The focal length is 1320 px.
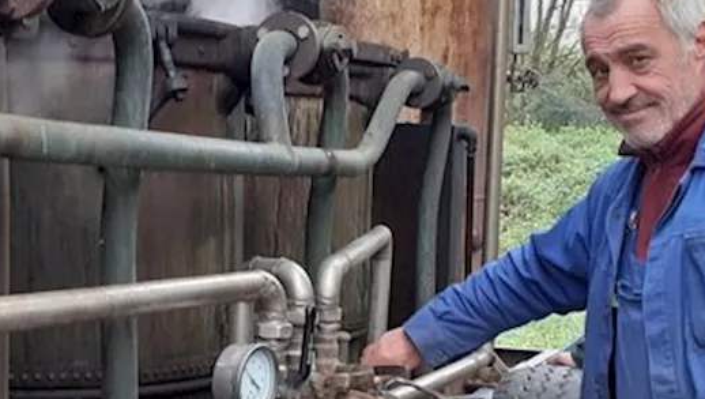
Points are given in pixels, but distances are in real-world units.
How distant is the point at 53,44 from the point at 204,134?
1.66ft

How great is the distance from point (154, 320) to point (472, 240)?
11.5 feet

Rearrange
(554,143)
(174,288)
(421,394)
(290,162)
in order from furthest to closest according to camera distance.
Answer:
(554,143), (421,394), (290,162), (174,288)

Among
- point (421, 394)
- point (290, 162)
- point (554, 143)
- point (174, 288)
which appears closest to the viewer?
point (174, 288)

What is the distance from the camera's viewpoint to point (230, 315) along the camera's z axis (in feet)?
10.7

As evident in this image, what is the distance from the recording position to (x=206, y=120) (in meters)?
3.21

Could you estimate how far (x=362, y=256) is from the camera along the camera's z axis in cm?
342

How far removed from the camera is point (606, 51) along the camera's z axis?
8.75ft

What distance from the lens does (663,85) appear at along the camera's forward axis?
265 cm

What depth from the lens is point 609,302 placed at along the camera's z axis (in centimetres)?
283

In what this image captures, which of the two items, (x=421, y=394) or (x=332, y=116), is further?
(x=421, y=394)

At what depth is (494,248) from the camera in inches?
305

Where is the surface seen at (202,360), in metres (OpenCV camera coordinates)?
(-0.38, 0.40, 3.31)

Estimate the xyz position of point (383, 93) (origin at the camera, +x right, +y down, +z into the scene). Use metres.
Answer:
(0.09, -0.30, 3.74)

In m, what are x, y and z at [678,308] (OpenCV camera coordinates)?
(0.62, 0.21, 2.61)

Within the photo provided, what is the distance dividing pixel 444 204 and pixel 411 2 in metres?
1.94

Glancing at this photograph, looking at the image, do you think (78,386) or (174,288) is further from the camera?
(78,386)

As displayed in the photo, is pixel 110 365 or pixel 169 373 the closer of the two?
pixel 110 365

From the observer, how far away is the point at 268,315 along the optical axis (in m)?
2.80

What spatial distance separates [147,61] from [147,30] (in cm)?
6

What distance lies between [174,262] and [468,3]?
4100 mm

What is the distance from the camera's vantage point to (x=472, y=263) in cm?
668

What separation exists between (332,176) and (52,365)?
2.72 ft
